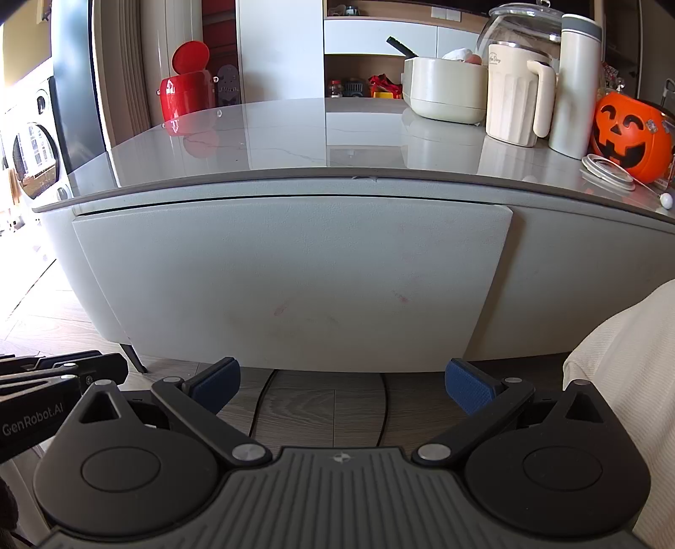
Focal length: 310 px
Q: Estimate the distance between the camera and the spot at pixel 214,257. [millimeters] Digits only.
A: 274
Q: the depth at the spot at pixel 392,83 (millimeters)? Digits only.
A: 1499
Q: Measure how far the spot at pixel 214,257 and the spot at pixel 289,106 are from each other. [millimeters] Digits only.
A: 408
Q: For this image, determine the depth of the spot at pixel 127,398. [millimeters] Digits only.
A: 73
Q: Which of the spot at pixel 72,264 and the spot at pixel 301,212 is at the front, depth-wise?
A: spot at pixel 301,212
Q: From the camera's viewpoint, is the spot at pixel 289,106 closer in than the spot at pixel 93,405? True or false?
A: False.
